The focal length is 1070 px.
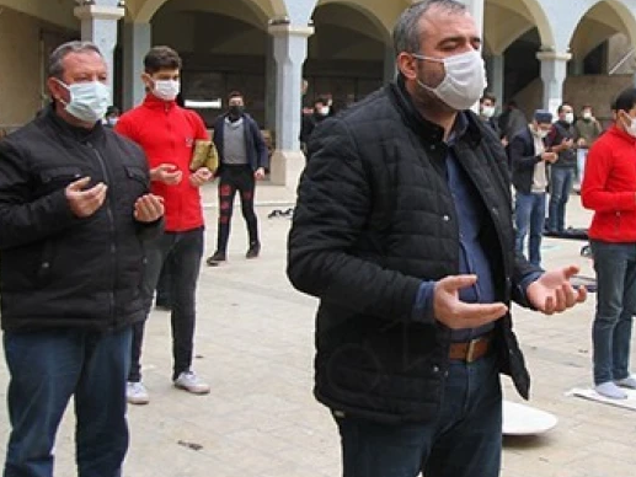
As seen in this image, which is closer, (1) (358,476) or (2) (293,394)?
(1) (358,476)

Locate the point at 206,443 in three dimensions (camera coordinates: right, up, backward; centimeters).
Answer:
(-52, -97, -519)

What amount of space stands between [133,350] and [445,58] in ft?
12.6

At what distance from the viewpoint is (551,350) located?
7246 millimetres

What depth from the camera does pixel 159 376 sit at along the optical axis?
647cm

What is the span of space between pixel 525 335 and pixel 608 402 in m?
1.93

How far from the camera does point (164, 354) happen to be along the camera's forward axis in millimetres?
7053

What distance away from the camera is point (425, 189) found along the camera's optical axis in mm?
2438

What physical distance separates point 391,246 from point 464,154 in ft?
1.05

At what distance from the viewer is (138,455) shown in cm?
500

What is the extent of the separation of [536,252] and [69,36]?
14.4 metres

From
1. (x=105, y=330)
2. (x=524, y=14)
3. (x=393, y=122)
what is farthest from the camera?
(x=524, y=14)

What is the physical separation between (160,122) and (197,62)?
2048cm

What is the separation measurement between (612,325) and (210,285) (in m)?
4.72

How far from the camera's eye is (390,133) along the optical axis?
246 centimetres

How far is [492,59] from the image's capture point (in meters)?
25.4

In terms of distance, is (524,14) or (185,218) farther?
(524,14)

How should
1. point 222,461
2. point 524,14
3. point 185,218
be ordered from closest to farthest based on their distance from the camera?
point 222,461, point 185,218, point 524,14

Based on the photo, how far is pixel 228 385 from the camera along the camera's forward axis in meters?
6.29

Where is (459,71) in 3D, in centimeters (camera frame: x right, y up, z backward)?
(33, 39, -245)

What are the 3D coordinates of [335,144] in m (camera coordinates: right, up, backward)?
(0.04, 0.21, -2.43)

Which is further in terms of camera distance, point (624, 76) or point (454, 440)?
point (624, 76)

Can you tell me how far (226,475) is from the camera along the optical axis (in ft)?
15.5
